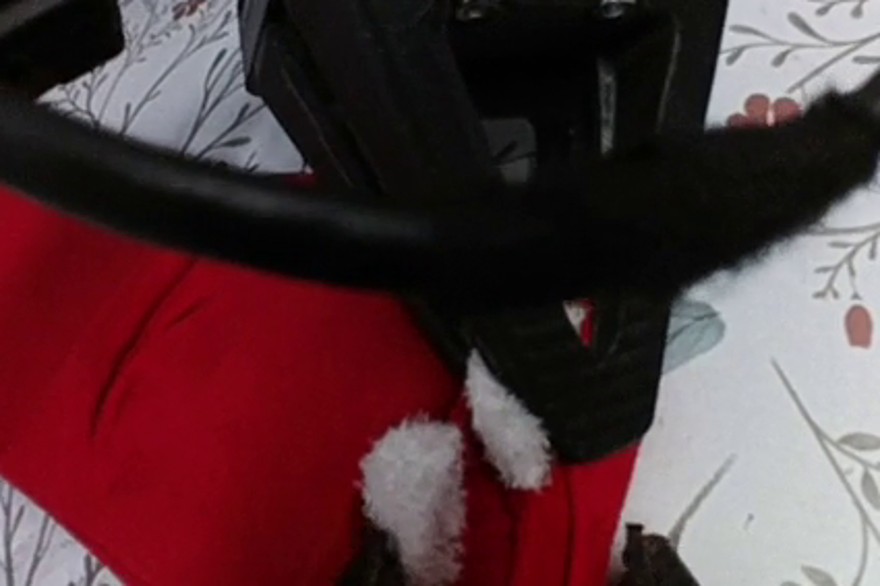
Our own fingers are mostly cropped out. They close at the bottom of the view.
Question: How far am I from the red fabric at [187, 408], measured at the fingertips? Reply in plain English.
Answer: That's about 6.7 centimeters.

